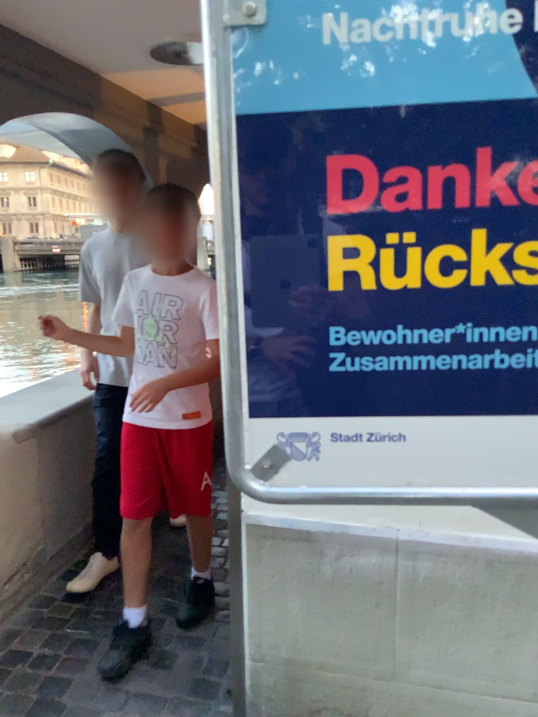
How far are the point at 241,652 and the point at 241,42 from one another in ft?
4.69

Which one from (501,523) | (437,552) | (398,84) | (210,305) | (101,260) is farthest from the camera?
(101,260)

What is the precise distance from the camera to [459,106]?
28.1 inches

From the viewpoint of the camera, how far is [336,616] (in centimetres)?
145

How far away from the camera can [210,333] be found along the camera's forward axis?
2.09 meters

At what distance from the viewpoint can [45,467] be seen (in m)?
2.44

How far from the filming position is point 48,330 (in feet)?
6.51

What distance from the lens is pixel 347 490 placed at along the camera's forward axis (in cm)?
81

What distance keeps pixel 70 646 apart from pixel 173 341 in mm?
1125

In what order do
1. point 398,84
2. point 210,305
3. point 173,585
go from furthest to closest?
point 173,585, point 210,305, point 398,84

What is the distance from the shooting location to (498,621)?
1359mm

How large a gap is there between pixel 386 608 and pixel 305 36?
1243mm

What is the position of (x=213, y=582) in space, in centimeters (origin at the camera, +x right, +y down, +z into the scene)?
(-20, 84, 215)

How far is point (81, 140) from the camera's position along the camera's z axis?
300 centimetres

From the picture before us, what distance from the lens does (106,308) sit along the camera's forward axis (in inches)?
97.3

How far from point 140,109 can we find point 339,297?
9.59ft

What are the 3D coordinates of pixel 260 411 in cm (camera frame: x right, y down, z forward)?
(-1, 8, 81)

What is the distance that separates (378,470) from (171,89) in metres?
2.74

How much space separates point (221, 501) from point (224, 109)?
44.9 inches

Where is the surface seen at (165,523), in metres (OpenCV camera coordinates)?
(-0.39, 0.67, 2.28)

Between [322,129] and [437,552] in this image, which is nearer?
[322,129]

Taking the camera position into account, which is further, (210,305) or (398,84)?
(210,305)

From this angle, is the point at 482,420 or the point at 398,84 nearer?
the point at 398,84
